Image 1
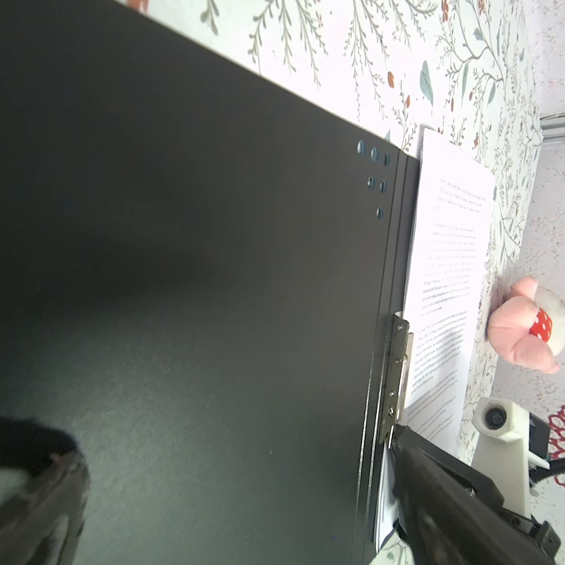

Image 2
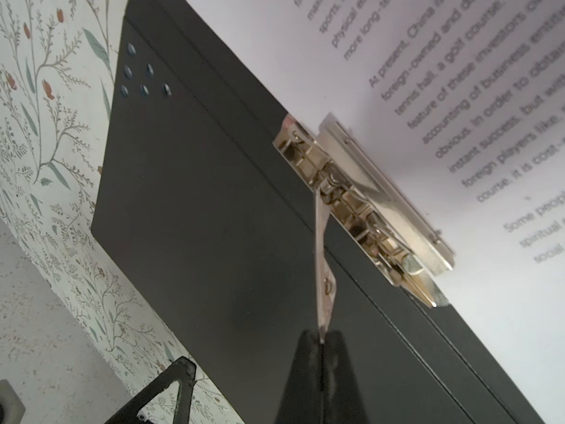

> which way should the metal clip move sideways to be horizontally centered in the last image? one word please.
left
